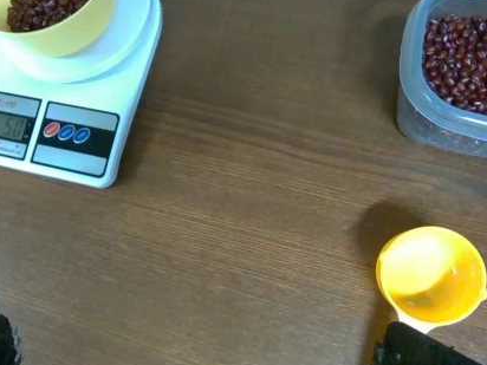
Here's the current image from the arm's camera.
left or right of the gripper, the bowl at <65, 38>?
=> left
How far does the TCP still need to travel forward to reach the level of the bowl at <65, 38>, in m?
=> 0.243 metres
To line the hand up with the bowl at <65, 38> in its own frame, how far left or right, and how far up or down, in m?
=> 0.104 metres to the left; 0.061 metres up
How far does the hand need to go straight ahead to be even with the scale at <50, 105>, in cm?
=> 25.9 centimetres
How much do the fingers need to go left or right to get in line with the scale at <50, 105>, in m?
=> 0.131 metres to the left
